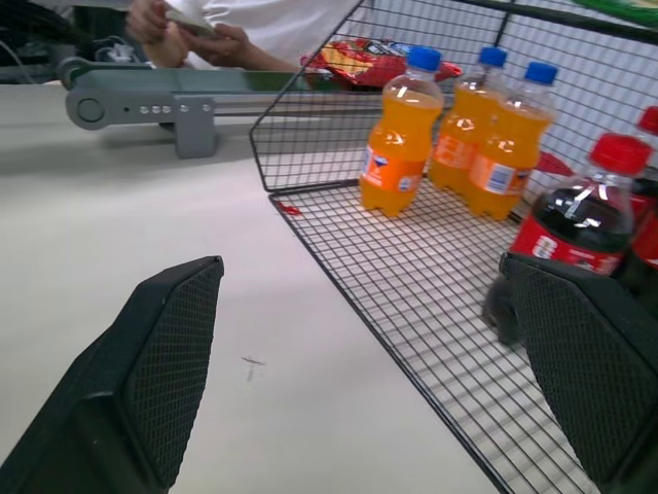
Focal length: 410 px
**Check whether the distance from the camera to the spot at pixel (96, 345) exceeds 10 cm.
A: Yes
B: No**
B

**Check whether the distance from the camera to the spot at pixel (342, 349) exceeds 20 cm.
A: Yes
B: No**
A

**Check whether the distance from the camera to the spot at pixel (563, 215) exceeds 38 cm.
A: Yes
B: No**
B

